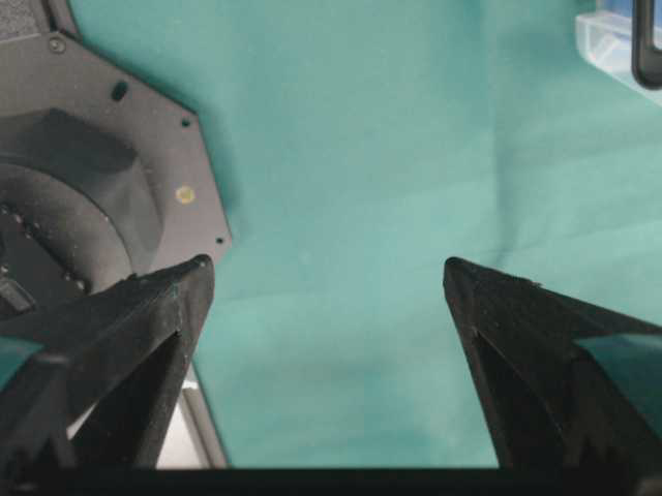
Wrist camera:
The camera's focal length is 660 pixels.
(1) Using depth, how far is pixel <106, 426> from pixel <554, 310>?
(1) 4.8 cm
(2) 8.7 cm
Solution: 2
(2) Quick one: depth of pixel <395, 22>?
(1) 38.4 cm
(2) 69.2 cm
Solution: 1
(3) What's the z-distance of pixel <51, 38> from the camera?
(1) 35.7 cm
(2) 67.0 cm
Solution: 1
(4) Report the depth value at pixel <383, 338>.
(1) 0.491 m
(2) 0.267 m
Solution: 1
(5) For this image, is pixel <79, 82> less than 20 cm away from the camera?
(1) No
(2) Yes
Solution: 1
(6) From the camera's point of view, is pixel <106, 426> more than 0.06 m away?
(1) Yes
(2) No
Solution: 1
